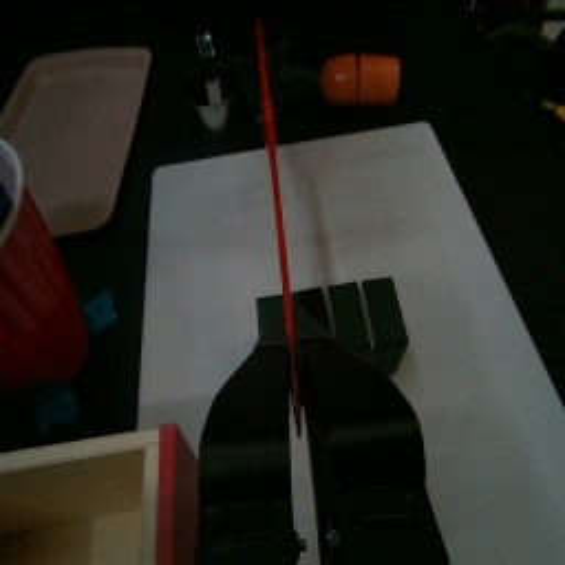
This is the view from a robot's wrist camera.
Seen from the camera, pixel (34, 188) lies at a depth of 32.4cm.
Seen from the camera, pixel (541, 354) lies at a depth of 22.9cm.
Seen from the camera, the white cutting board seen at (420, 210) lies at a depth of 29.0cm.
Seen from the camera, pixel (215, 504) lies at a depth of 7.2cm.
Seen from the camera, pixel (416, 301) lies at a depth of 25.0cm.
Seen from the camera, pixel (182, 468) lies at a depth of 12.9cm.
